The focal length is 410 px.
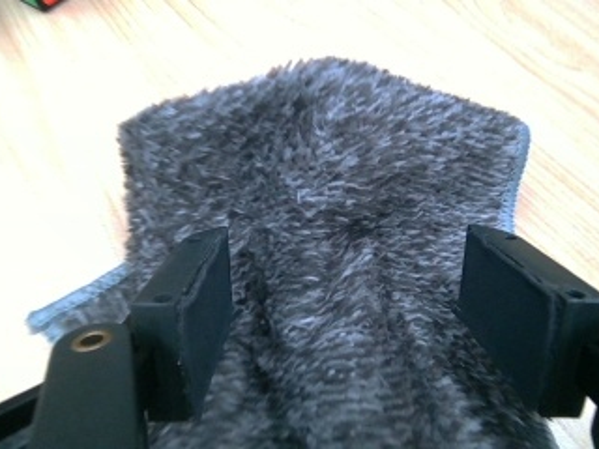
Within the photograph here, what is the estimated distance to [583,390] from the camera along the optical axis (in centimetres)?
6.7

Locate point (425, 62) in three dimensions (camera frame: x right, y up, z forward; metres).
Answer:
(0.061, 0.078, 0.192)

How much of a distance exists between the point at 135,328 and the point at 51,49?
0.178 meters

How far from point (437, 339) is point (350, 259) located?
0.034 m

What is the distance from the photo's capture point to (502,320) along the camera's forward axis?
81mm

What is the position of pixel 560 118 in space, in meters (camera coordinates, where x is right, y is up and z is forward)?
(0.118, 0.048, 0.179)

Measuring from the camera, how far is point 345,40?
0.648 ft

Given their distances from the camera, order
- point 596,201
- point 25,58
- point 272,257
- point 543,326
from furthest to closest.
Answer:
point 25,58
point 596,201
point 272,257
point 543,326

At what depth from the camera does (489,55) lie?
197mm

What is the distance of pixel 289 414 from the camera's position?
0.311 ft

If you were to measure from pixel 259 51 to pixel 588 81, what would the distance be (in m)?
0.159

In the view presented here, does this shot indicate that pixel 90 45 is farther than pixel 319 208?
Yes

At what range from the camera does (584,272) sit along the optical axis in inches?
5.72

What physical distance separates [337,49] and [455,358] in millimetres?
152

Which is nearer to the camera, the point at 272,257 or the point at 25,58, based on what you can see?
the point at 272,257

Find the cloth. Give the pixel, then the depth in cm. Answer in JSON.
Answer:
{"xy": [328, 232], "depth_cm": 12.7}

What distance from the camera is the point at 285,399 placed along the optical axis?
0.316 ft

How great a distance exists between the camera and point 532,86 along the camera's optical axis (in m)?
0.188
